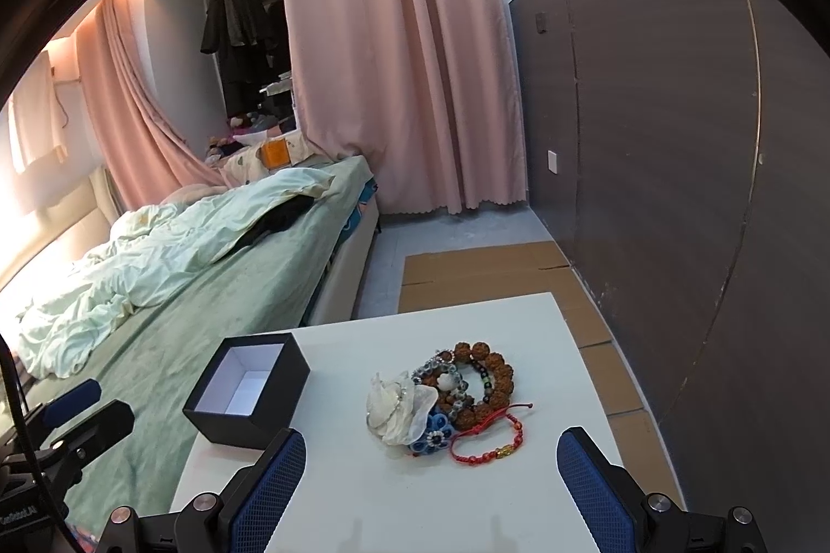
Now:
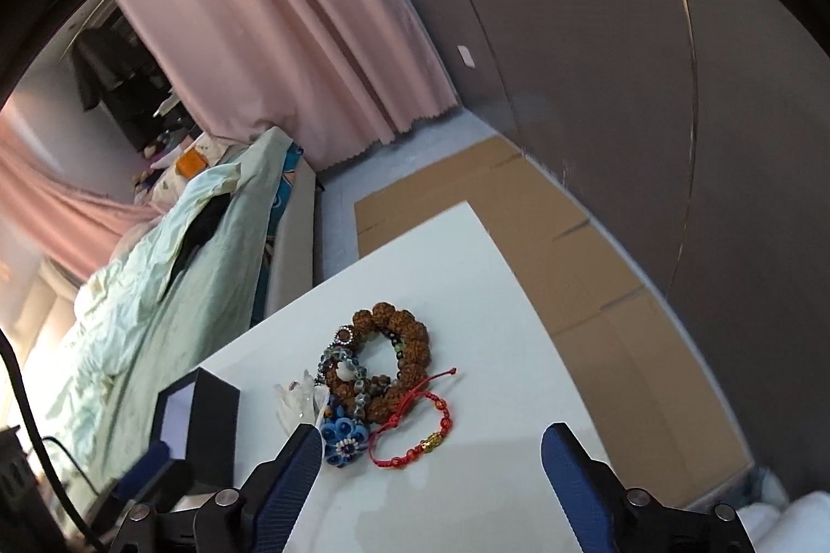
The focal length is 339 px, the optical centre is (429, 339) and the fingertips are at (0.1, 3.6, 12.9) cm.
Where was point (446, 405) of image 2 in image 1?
[522, 427]
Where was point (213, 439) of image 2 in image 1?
[281, 402]
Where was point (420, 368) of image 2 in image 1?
[506, 397]
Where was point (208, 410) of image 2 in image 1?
[285, 374]
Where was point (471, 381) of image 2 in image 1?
[540, 416]
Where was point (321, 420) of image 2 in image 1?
[424, 411]
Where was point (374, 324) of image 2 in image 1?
[468, 357]
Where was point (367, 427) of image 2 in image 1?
[454, 428]
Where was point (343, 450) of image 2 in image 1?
[432, 439]
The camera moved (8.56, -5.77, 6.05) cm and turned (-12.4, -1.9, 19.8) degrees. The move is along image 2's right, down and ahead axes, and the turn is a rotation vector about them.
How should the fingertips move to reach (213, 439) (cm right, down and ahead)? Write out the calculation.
In image 1: (281, 402)
Lens distortion: too large to triangulate
Depth ≈ 26.1 cm
Right of the camera ≈ -20.4 cm
Down from the camera ≈ 9.4 cm
Offset = (right, down, depth) - fingertips = (-20.4, 9.4, 26.1) - (0.1, 3.6, 12.9) = (-20.5, 5.8, 13.2) cm
Would the fingertips close on that exact spot? no
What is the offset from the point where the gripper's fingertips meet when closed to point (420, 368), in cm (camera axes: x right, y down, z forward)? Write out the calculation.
In image 1: (506, 397)
Lens distortion: small
Without the rotation = (506, 397) rotated by (12.4, 1.9, -19.8) degrees = (520, 293)
Shift in x = 520 - 420 = 100 px
Pixels from centre = 520 - 429 = 91 px
Depth = (focal length * move right - pixels from centre * move ahead) / shift = (339 * 8.56 - 91 * 6.05) / 100 = (2901.84 - 550.55) / 100 = 2351.29 / 100 = 23.5 cm
Right of the camera = (x - centre x) * depth / focal length = (420 - 429) * 23.5 / 339 = -0.6 cm
Down from the camera = (y - centre y) * depth / focal length = (368 - 339) * 23.5 / 339 = 2.0 cm
Offset = (right, down, depth) - fingertips = (-0.6, 2.0, 23.5) - (0.1, 3.6, 12.9) = (-0.7, -1.6, 10.6) cm
Would the fingertips close on that exact spot? no
